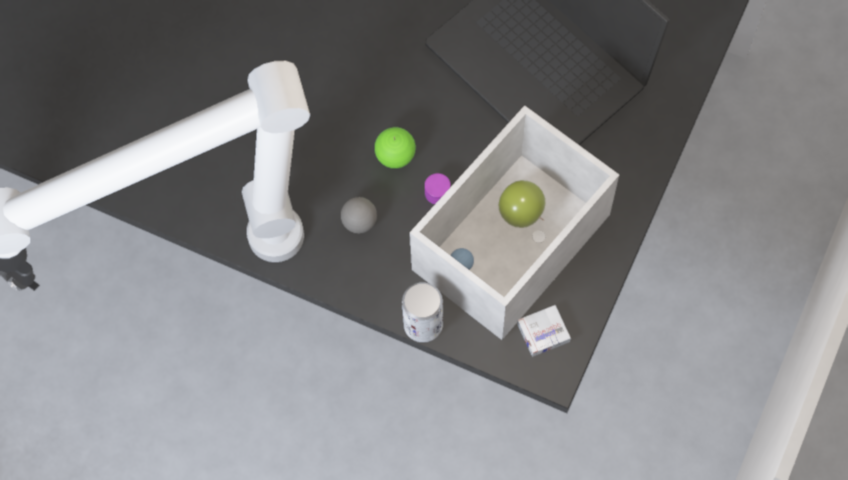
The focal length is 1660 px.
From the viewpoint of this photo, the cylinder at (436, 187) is 10 ft away.
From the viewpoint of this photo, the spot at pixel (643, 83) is 10 ft away.
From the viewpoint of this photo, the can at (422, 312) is 9 ft away.
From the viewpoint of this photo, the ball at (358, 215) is 9 ft away.
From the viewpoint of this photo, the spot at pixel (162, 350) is 12 ft away.
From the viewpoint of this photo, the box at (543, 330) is 9 ft away.
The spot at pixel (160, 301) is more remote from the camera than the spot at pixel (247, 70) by 2 ft.
